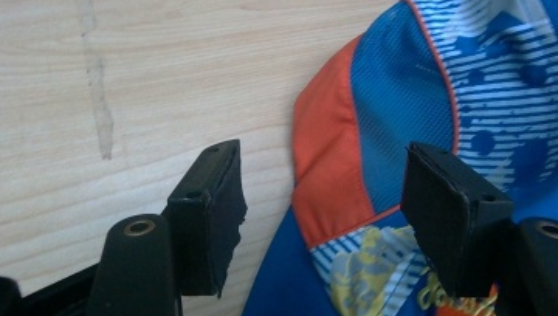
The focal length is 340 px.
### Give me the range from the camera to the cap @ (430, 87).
It's about 6.2 inches away.

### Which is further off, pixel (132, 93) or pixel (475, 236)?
Pixel (132, 93) is deeper.

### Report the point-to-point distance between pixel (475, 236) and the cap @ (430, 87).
Around 4.1 inches, point to point.

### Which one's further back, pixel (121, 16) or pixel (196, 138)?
Pixel (121, 16).

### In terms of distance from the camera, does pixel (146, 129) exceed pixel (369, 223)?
Yes

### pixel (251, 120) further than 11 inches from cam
No

